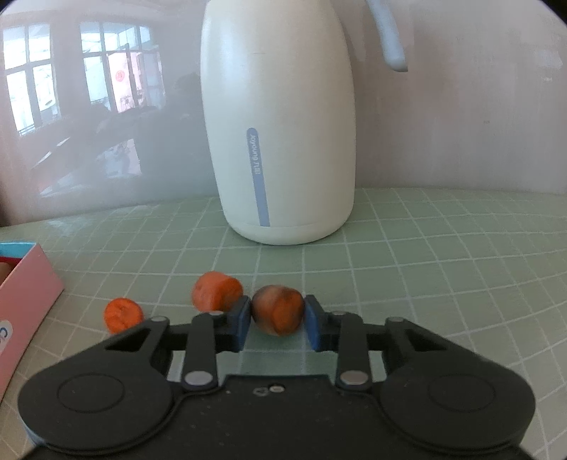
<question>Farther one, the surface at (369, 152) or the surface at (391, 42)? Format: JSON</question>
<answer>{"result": "surface at (369, 152)"}</answer>
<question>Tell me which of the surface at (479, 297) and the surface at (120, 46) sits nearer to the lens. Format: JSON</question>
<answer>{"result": "surface at (479, 297)"}</answer>
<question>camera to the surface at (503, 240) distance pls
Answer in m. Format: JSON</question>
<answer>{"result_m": 0.192}</answer>
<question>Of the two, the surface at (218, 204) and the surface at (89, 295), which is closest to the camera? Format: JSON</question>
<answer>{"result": "surface at (89, 295)"}</answer>
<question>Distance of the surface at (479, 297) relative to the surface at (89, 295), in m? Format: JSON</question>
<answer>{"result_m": 0.320}</answer>
